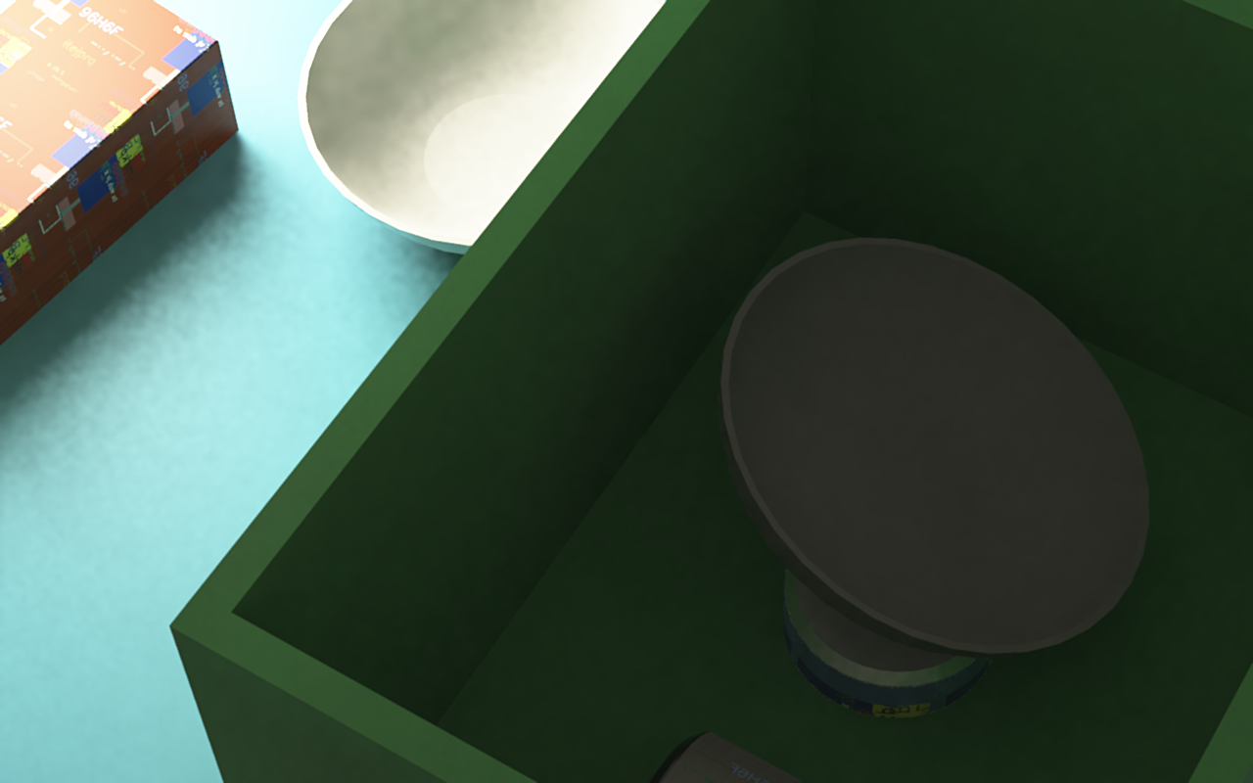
the spot at (378,419) camera range ... 83.3cm
viewer distance to the bowl at (931,449) ... 102.5cm
camera-to-spot at (724,727) distance ... 101.0cm
farther target (the spot at (100,23), the spot at (259,541)) ... The spot at (100,23)
depth of the spot at (582,626) ... 103.6cm
